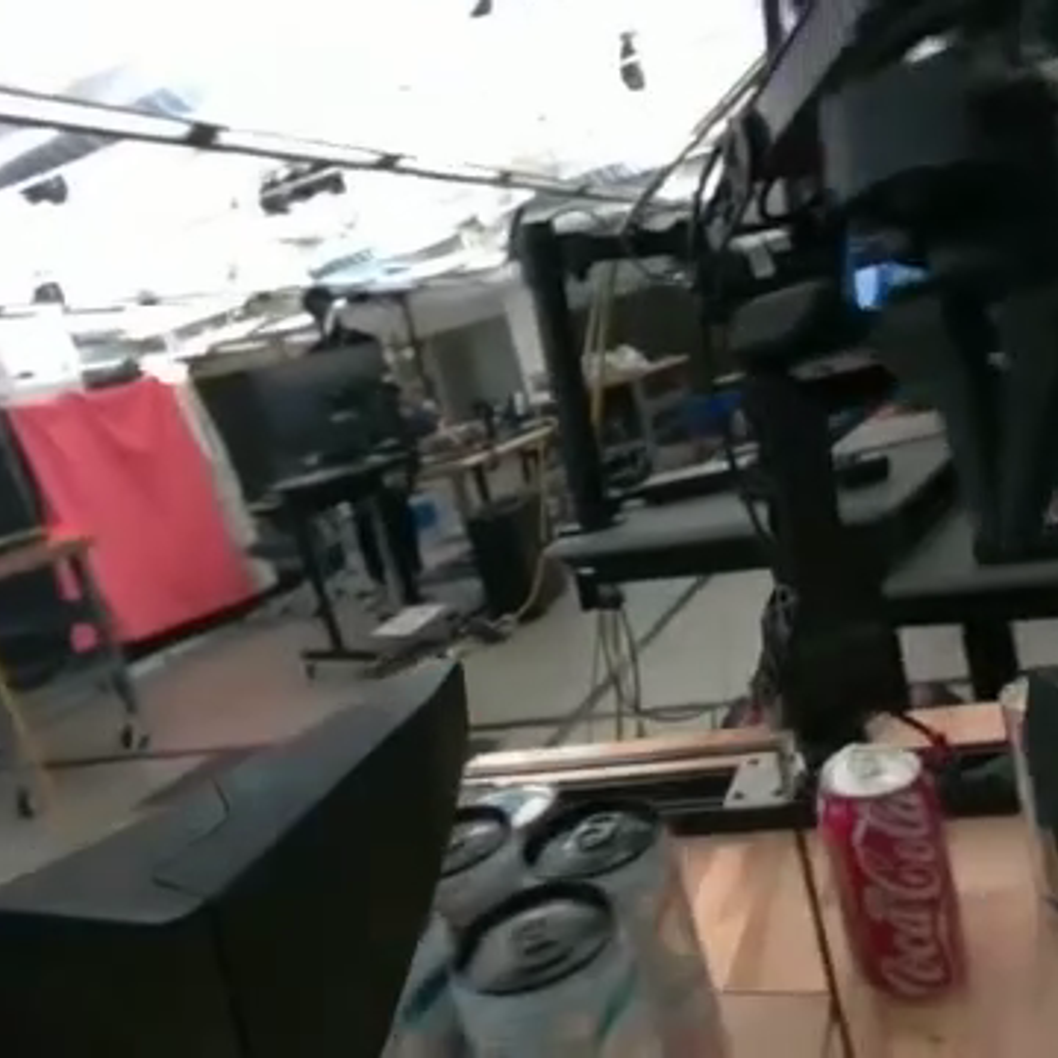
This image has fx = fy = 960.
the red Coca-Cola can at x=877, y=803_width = 59 mm
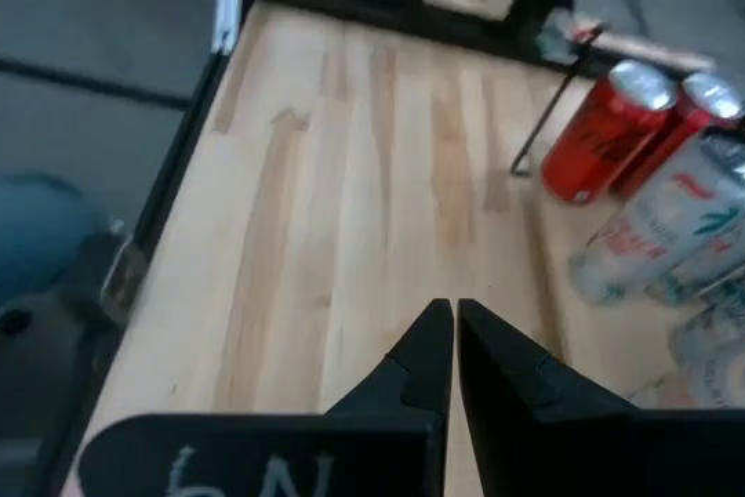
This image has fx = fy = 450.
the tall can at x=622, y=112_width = 58 mm
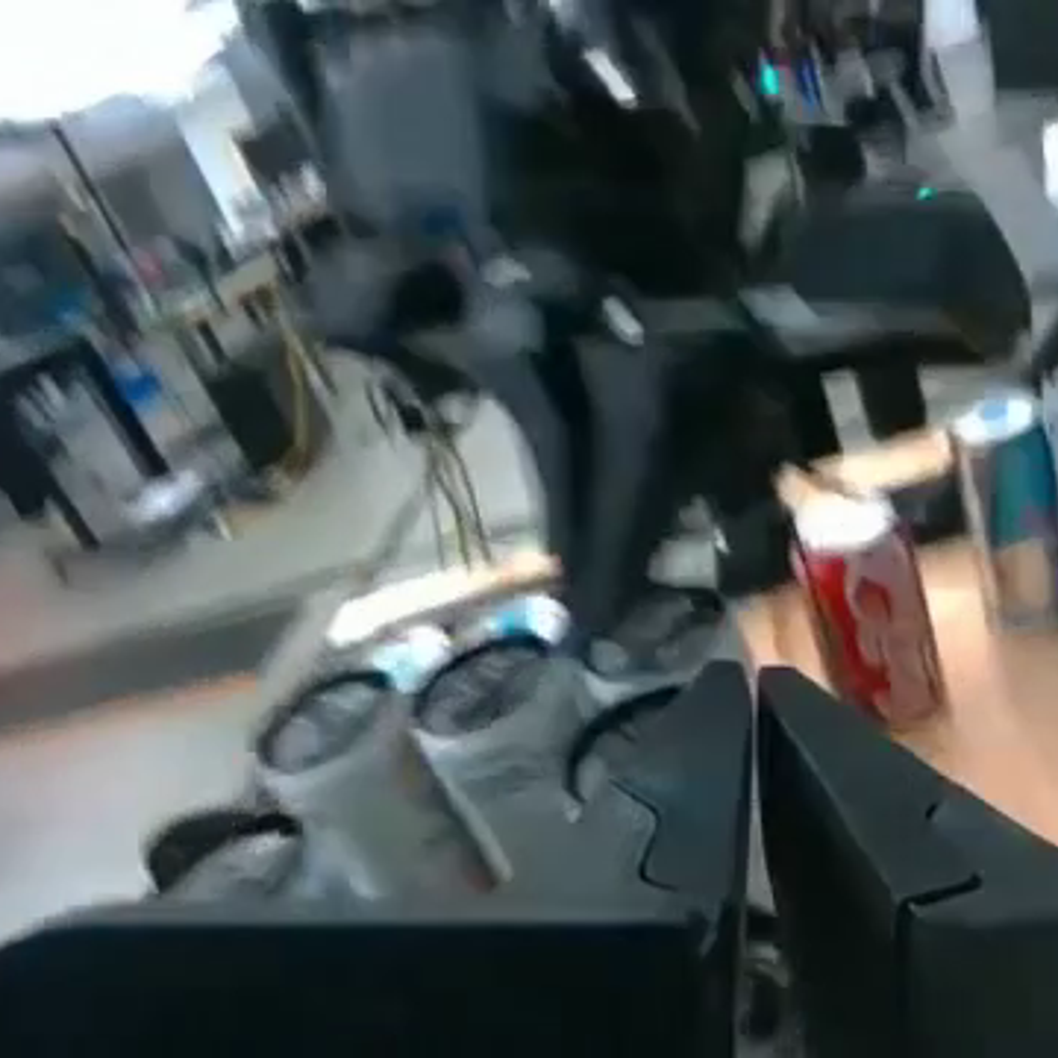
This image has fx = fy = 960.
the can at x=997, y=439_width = 49 mm
